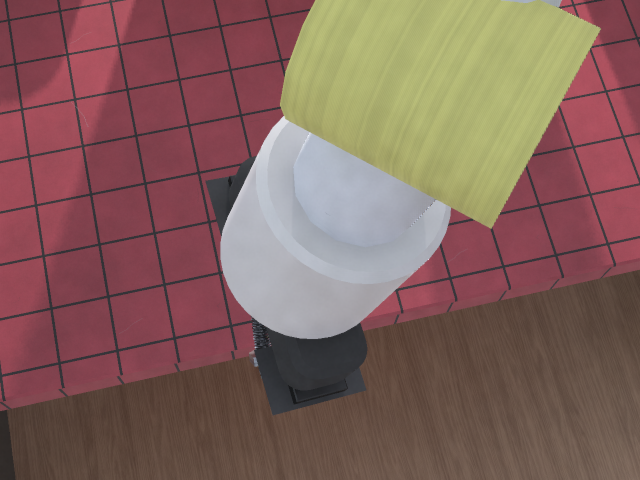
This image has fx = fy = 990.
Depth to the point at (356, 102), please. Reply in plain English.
The point at (356, 102) sits about 23.8 cm away.
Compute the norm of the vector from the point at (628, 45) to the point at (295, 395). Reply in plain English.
Somewhere around 53.7 cm.
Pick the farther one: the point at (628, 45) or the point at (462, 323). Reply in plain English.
The point at (462, 323), it's more distant.
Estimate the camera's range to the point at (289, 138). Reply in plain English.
31.9 cm from the camera.
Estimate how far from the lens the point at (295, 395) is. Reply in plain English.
About 39.3 cm.
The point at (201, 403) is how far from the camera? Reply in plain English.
The depth is 140.3 cm.
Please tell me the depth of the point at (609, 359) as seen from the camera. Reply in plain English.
I'd say 144.4 cm.
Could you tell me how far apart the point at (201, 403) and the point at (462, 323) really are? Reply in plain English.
Estimated: 39.7 cm.
